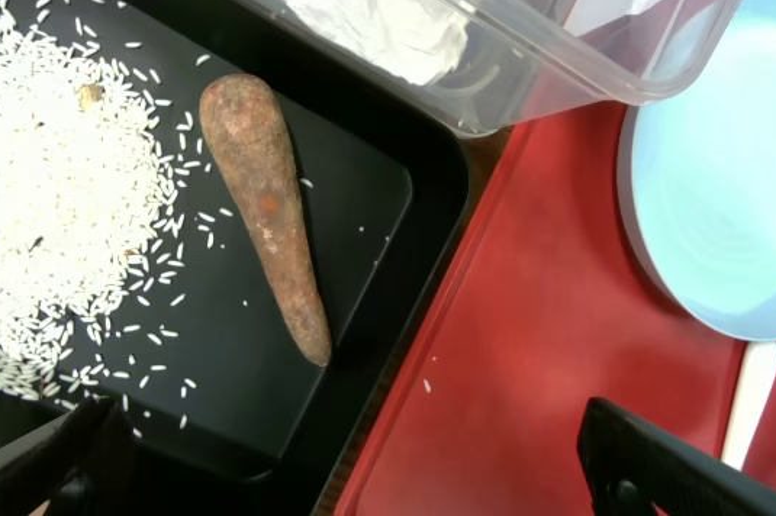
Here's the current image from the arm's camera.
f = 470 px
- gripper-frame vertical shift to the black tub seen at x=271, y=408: 3.3 inches down
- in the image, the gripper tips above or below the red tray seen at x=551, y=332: below
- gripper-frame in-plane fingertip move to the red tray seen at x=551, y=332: 4.1 inches to the right; 2.8 inches down
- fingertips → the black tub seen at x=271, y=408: 5.1 inches
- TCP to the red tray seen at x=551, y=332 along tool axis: 5.2 inches
